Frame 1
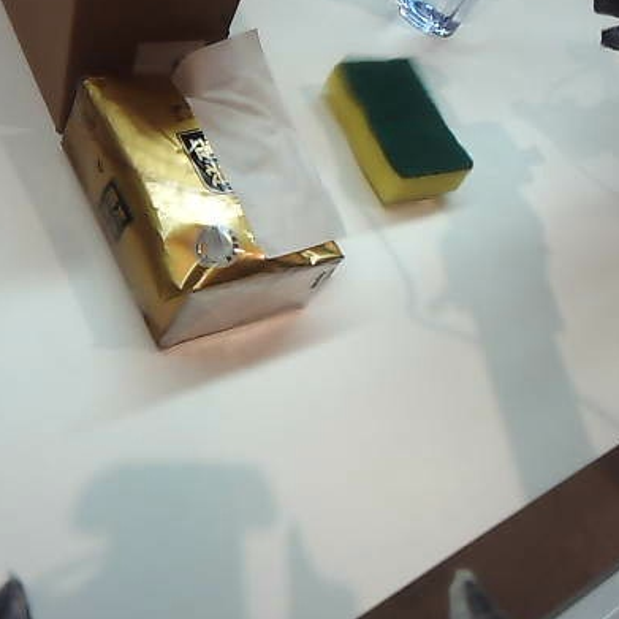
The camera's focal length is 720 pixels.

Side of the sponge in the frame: right.
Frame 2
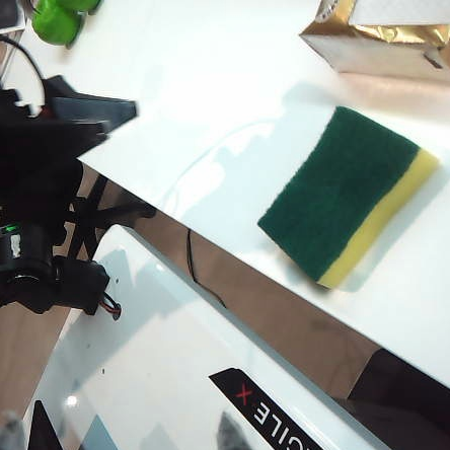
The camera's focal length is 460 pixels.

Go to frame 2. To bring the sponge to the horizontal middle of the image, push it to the left.
